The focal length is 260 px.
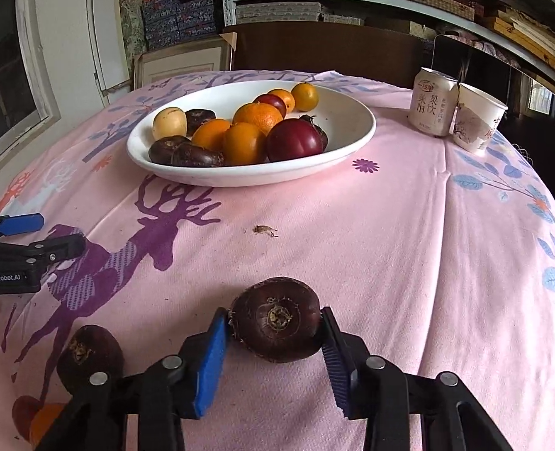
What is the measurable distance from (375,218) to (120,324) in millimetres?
183

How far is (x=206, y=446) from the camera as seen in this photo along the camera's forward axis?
0.257 ft

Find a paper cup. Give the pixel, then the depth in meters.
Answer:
(476, 118), 0.229 meters

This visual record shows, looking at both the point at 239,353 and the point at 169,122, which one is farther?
the point at 169,122

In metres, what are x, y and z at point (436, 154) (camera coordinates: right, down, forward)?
(0.185, -0.087, 0.250)

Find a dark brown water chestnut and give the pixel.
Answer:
(275, 326)

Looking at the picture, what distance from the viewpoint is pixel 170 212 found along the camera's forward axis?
7.39 inches

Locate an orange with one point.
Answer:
(43, 421)

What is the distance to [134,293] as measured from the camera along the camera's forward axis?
0.137 meters

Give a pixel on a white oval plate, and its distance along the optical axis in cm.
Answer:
(348,108), 27.5 cm

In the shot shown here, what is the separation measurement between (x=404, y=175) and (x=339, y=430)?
21.2 cm

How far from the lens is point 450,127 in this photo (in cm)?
29.8

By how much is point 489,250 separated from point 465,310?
0.213 feet

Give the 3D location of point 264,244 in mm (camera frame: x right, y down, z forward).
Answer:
(-8, 12, 162)

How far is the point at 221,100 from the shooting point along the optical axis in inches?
12.81

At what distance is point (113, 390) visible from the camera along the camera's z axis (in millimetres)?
56

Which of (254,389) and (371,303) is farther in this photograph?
(371,303)

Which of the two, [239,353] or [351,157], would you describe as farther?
[351,157]

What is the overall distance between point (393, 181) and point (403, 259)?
8.8 cm

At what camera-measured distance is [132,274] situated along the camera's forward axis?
0.147m

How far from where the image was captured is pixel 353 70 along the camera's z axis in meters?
0.916

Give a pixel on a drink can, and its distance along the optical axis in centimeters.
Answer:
(432, 102), 26.2 centimeters
